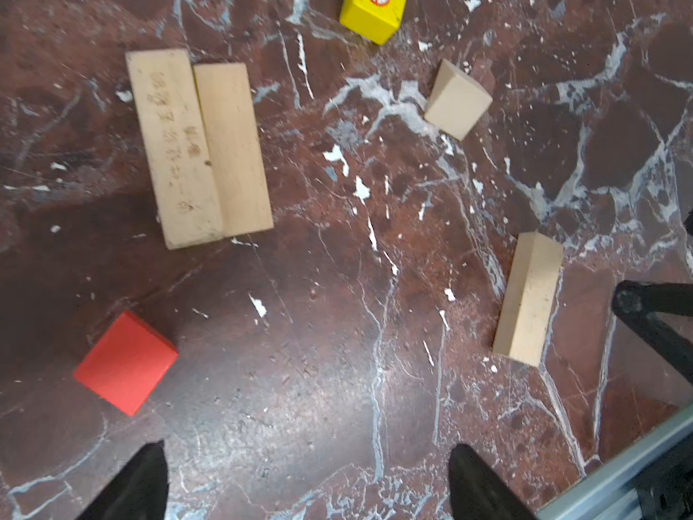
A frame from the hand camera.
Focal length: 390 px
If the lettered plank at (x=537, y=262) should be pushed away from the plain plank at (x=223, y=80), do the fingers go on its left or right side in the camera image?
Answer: Left.
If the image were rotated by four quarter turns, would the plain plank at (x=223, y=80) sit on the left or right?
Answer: Left.
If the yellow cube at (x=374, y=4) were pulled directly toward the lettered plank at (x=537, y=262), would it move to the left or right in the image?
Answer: Right.
